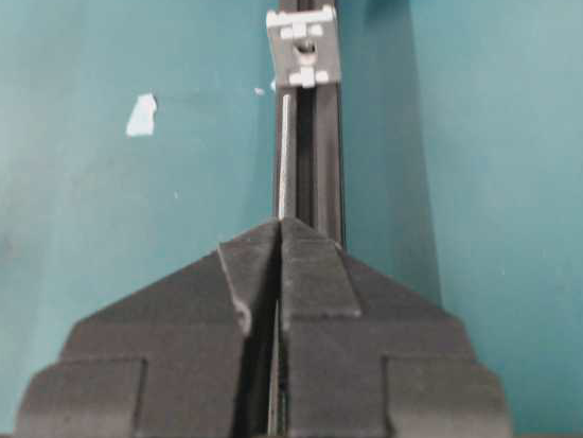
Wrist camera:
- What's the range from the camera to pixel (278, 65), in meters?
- The camera is 0.207 meters from pixel (278, 65).
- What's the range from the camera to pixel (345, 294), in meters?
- The camera is 0.096 meters from pixel (345, 294).
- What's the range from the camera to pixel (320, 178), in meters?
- The camera is 0.199 meters from pixel (320, 178).
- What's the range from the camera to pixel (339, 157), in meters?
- The camera is 0.203 meters from pixel (339, 157).
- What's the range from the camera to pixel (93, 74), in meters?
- The camera is 0.282 meters from pixel (93, 74).
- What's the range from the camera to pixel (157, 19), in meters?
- The camera is 0.292 meters from pixel (157, 19).
